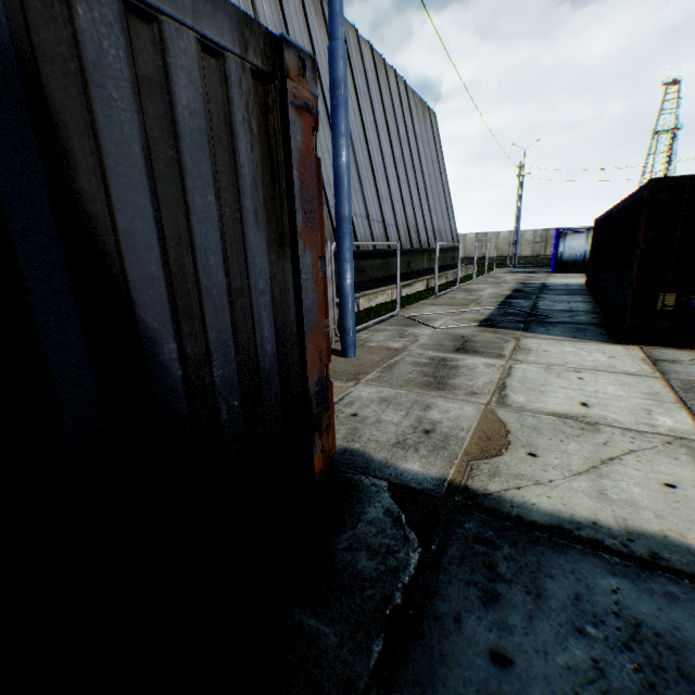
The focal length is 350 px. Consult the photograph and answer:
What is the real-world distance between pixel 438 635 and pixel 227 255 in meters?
2.22

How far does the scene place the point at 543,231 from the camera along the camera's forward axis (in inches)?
1483

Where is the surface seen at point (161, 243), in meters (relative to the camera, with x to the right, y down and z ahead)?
(-0.72, -0.40, 1.35)

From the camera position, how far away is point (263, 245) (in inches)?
71.4

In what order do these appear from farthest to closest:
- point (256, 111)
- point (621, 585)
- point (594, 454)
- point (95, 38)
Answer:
point (594, 454)
point (621, 585)
point (256, 111)
point (95, 38)

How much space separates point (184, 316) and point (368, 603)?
6.19 ft

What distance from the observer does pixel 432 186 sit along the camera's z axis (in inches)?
885

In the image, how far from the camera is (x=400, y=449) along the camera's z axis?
3.56 metres

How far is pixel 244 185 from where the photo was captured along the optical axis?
1669mm

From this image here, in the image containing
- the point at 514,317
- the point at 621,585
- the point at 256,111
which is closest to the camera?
the point at 256,111

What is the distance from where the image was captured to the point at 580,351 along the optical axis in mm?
6543

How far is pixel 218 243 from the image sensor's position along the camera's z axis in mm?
1575

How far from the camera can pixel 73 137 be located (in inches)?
43.0

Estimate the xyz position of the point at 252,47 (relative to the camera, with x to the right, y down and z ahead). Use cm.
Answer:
(-44, -139, 161)

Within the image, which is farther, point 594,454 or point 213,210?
point 594,454

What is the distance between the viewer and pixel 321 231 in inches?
84.7

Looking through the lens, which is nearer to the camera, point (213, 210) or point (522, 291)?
point (213, 210)

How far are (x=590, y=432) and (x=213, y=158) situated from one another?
4.25 m

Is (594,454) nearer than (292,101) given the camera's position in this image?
No

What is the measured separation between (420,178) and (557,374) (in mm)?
18419

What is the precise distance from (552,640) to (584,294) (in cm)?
1486

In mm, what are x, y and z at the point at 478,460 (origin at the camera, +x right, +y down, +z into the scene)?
(1247, 1082, 3312)

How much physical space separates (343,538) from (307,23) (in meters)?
15.8
